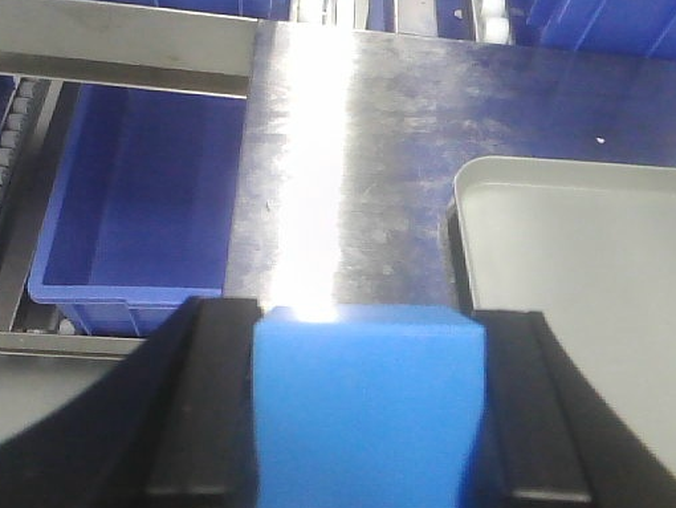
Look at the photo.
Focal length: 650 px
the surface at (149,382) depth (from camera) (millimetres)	91
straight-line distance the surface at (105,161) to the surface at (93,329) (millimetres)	261
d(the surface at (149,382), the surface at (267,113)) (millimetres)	364
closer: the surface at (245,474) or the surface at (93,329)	surface at (245,474)
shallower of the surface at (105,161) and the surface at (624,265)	surface at (624,265)
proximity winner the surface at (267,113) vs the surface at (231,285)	surface at (231,285)
